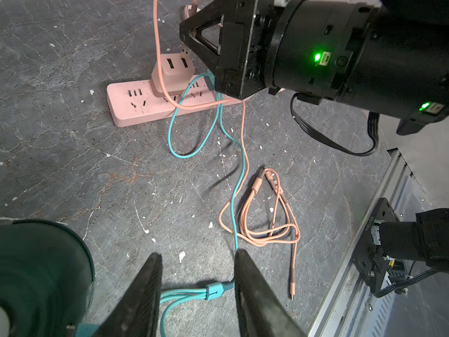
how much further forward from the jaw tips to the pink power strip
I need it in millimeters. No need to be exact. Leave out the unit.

171

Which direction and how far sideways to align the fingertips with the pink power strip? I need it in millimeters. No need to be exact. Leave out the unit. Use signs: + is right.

-73

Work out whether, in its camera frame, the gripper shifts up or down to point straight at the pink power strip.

up

